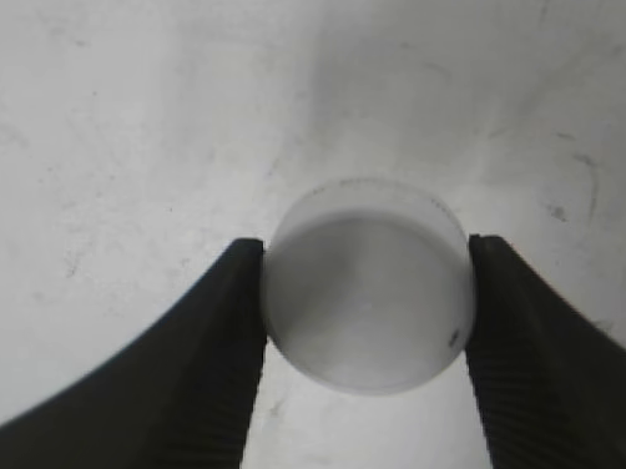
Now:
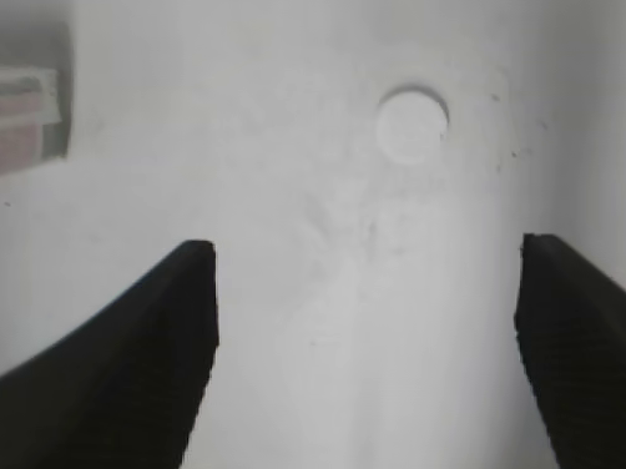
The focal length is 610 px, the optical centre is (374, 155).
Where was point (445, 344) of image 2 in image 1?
out of view
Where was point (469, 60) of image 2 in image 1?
[521, 136]
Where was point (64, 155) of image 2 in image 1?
out of view
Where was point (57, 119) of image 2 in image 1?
out of view
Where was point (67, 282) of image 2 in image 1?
out of view
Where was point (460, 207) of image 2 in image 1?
[449, 405]
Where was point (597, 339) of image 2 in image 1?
on the gripper
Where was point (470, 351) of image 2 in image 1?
out of view
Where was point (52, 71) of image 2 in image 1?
out of view
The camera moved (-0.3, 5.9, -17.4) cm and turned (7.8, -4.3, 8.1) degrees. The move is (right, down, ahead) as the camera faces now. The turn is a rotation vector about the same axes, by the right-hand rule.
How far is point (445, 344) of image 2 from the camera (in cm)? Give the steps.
Same point in image 1: out of view, so can't triangulate
Depth by eye ≈ 34.6 cm
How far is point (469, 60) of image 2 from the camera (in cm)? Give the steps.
Same point in image 1: (521, 136)
Lens distortion: small
With the camera's turn undone = (521, 136) rotated by (-7.8, 4.3, -8.1) degrees = (572, 195)
Disparity in y = 195 - 60 = 135 px
Pixels from centre = 195 - 155 = 40 px
Depth = (focal length * move down - pixels from centre * move ahead) / disparity = (610 * 5.9 - 40 * (-17.4)) / 135 = (3599 - (-696)) / 135 = 4295 / 135 = 31.8 cm
